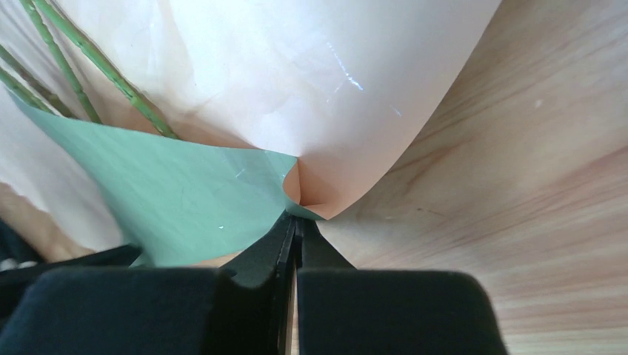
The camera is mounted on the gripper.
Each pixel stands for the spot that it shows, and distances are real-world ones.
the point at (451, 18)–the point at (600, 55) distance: 4 cm
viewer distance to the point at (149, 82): 16 cm
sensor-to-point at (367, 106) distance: 11 cm
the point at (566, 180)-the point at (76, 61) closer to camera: the point at (566, 180)
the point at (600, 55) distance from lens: 8 cm
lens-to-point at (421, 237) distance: 13 cm
